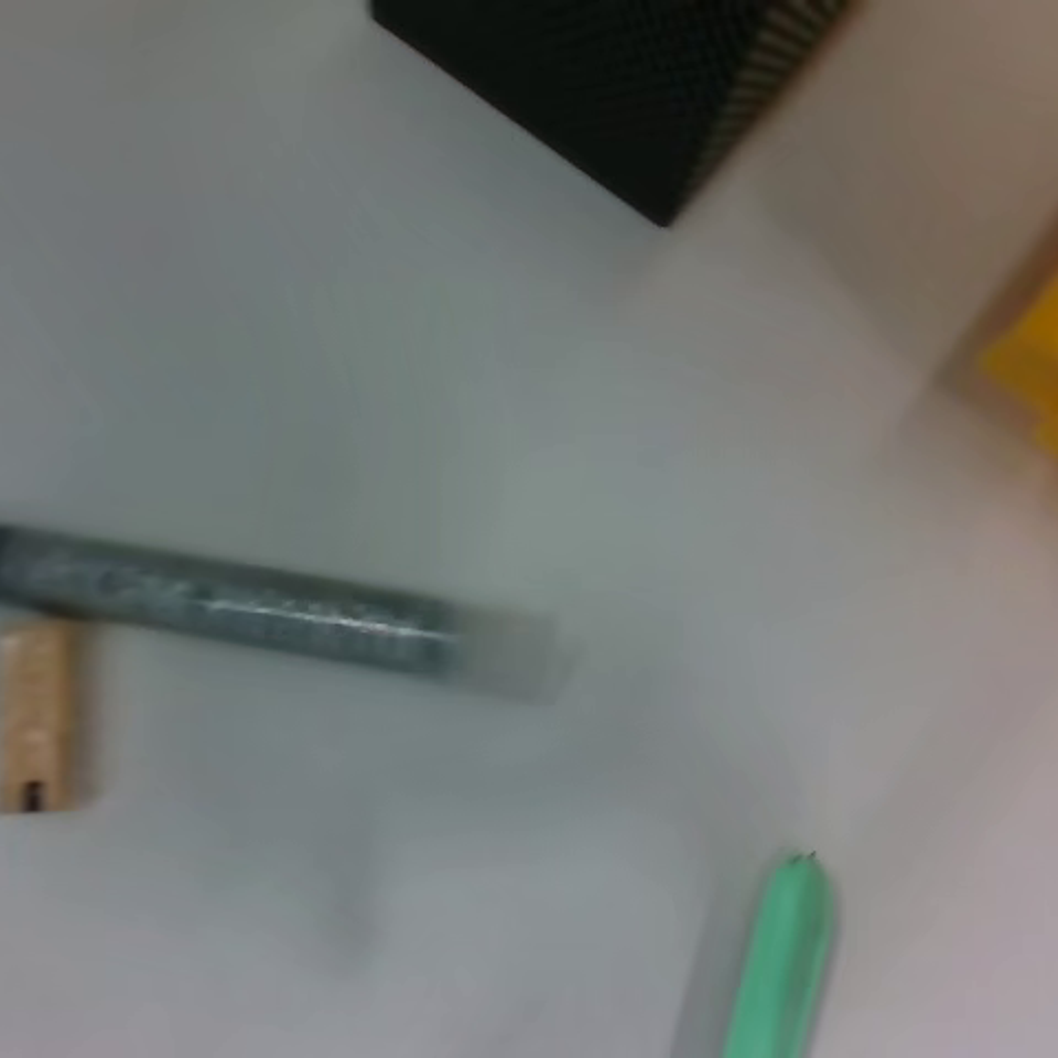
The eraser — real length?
3.1 cm
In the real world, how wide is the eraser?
1.2 cm
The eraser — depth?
22.1 cm
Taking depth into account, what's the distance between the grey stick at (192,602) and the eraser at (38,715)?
3.1 cm
